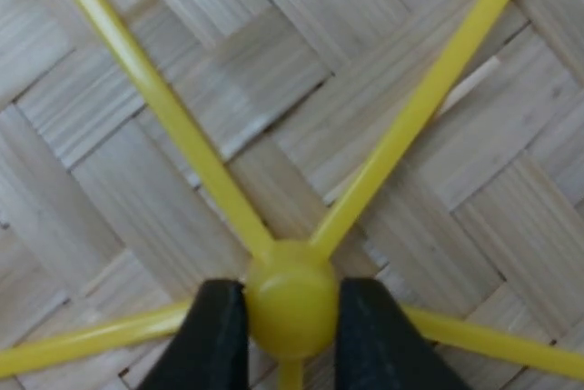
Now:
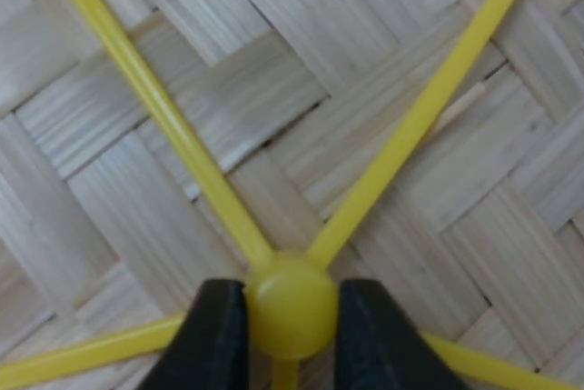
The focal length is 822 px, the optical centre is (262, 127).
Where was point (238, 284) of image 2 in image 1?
on the gripper
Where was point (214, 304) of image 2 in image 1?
on the gripper
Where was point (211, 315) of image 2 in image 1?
on the gripper
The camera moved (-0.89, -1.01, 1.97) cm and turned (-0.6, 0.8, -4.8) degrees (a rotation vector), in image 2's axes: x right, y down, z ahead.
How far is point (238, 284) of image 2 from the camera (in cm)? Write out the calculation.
Same point in image 1: it moves with the camera, so can't triangulate
Estimated depth ≈ 11.4 cm
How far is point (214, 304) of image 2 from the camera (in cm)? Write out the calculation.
Same point in image 1: it moves with the camera, so can't triangulate
Estimated depth ≈ 10.5 cm
